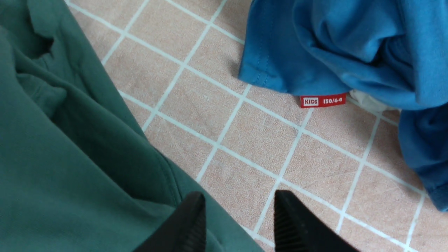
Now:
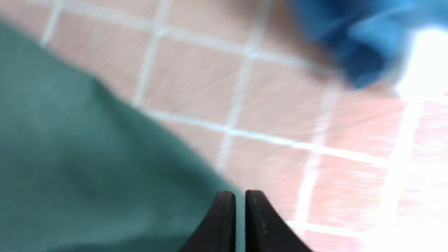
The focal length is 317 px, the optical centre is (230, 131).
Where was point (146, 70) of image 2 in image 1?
[291, 155]
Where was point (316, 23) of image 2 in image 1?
[425, 156]
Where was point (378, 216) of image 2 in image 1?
out of view
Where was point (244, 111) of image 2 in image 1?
[354, 202]
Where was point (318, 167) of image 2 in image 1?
out of view
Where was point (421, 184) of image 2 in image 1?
out of view
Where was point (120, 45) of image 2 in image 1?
[278, 133]
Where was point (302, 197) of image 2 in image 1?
out of view
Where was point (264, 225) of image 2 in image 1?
on the gripper
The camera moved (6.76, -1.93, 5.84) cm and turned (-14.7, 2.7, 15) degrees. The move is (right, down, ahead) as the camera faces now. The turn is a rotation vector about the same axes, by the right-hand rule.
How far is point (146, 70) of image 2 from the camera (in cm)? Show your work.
Same point in image 1: (291, 155)
Lens distortion: small
Corrected for the turn = (291, 155) rotated by (14.7, -2.7, -15) degrees = (270, 59)
Parallax in x = 270 - 146 = 124 px
Pixels from centre = 270 - 230 = 40 px
Depth = (focal length * move right - pixels from centre * move ahead) / parallax = (317 * 6.76 - 40 * 5.84) / 124 = (2142.92 - 233.6) / 124 = 1909.32 / 124 = 15.4 cm
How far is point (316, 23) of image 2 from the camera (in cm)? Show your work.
Same point in image 1: (425, 156)
Lens distortion: small
Corrected for the turn = (425, 156) rotated by (14.7, -2.7, -15) degrees = (400, 25)
Parallax in x = 400 - 316 = 84 px
Pixels from centre = 400 - 230 = 170 px
Depth = (focal length * move right - pixels from centre * move ahead) / parallax = (317 * 6.76 - 170 * 5.84) / 84 = (2142.92 - 992.8) / 84 = 1150.12 / 84 = 13.7 cm
